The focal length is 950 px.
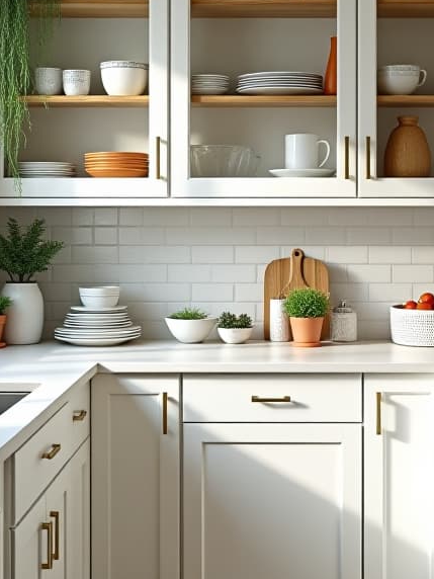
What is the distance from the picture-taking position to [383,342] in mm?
3474

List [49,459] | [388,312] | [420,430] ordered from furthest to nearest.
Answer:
[388,312] > [420,430] > [49,459]

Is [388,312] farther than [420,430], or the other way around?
[388,312]

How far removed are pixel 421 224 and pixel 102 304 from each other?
123cm

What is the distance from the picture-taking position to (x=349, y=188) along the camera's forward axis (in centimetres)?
325

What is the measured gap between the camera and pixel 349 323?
11.3 feet

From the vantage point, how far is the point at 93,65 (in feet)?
11.5

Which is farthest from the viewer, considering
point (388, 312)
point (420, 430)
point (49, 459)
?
point (388, 312)

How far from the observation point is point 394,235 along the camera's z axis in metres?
3.59

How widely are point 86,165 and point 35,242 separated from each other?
0.35 m

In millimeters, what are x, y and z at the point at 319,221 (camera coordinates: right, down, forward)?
(387, -259, 3599)

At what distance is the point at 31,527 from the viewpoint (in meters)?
2.32

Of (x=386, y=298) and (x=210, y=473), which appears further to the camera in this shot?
(x=386, y=298)

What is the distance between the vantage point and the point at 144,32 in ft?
11.5

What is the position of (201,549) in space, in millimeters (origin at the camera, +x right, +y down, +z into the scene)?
(-46, 817, 3058)

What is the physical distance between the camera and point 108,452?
10.0ft

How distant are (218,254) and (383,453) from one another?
1.03 m

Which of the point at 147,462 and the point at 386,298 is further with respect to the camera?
the point at 386,298

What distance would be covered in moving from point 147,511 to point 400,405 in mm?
865

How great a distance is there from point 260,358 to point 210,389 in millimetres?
197

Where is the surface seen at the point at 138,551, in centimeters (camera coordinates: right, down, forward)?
(-25, 82, 307)

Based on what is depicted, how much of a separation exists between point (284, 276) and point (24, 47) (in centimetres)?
124

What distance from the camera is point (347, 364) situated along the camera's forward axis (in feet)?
9.83
